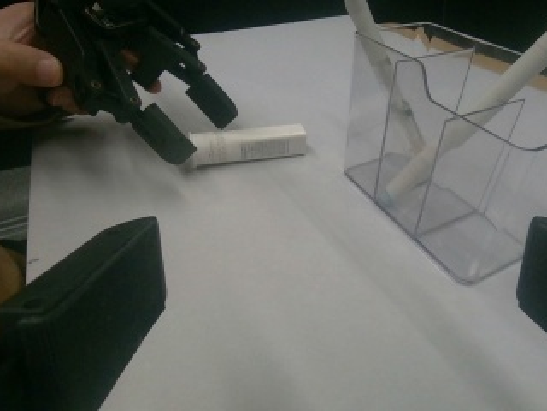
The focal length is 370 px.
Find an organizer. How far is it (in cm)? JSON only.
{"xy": [505, 151], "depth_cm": 15.3}
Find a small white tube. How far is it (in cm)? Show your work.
Pixel: (248, 144)
Opposite edges: (242, 130), (245, 159)
Apparent size = sqrt((245 - 242)^2 + (159 - 130)^2) = 29 px
True size ≈ 2.2 cm
Distance from the camera = focal length * true size / apparent size = 370 * 2.2 / 29 = 28.1 cm
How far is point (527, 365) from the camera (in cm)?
16.7
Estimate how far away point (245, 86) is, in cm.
41.0
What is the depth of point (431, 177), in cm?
19.7
